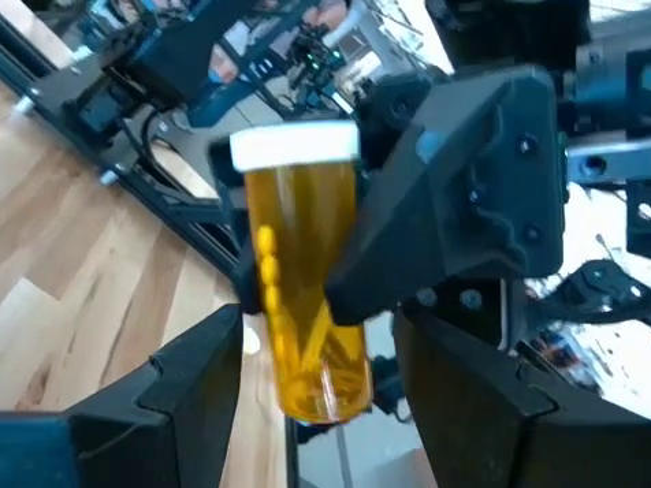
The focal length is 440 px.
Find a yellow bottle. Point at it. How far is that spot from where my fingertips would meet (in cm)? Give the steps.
Where the fingertips would meet: pixel (328, 327), depth ≈ 11.0 cm
Yellow bottle: pixel (294, 157), depth ≈ 9.3 cm
Forward = object depth - fingertip depth = 9.3 - 11.0 = -1.7 cm
Right of the fingertips ≈ -0.9 cm
Down from the fingertips ≈ -3.8 cm
Distance = √(forward² + right² + down²) = √((-1.7)² + (-0.9)² + (-3.8)²) = 4.3 cm
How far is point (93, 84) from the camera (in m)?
0.495
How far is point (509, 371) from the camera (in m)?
0.072
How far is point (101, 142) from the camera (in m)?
0.499
